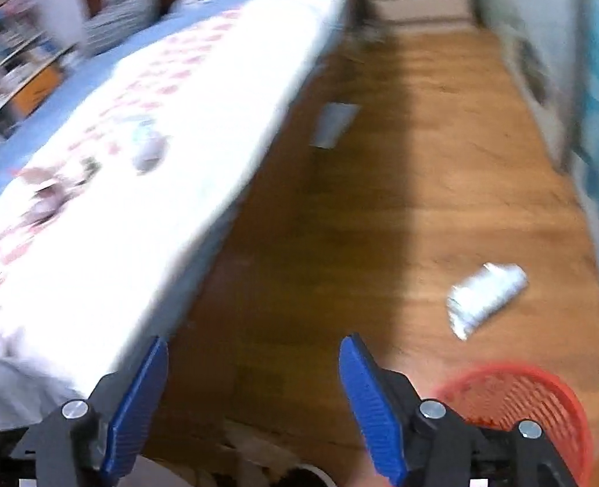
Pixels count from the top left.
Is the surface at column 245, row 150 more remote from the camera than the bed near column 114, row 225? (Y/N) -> Y
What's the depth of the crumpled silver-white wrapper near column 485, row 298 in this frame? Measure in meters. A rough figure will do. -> About 0.66 meters
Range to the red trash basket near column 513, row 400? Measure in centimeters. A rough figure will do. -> About 42 centimeters
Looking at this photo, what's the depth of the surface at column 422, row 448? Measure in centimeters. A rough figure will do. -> About 7 centimeters
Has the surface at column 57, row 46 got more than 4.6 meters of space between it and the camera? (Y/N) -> N
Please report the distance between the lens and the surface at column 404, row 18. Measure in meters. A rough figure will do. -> About 1.46 meters
